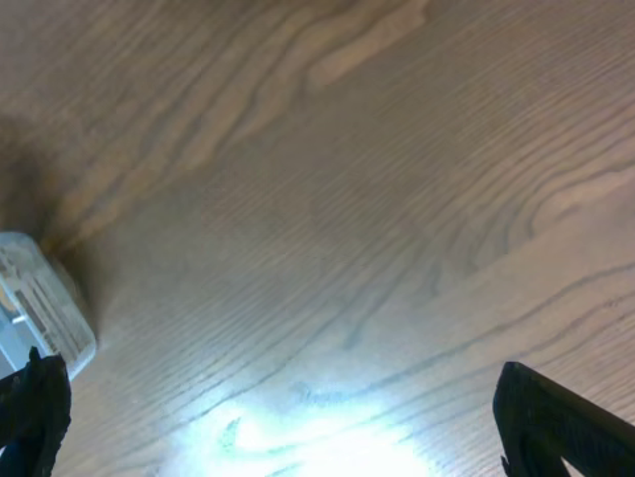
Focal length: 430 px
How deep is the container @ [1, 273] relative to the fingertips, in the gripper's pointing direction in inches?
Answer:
It's 5.9 inches.
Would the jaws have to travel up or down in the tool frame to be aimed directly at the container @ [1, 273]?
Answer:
Go down.
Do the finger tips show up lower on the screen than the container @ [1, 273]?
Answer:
Yes.
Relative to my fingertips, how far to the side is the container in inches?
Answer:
6.6 inches to the left or so.
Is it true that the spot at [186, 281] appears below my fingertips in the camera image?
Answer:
No.
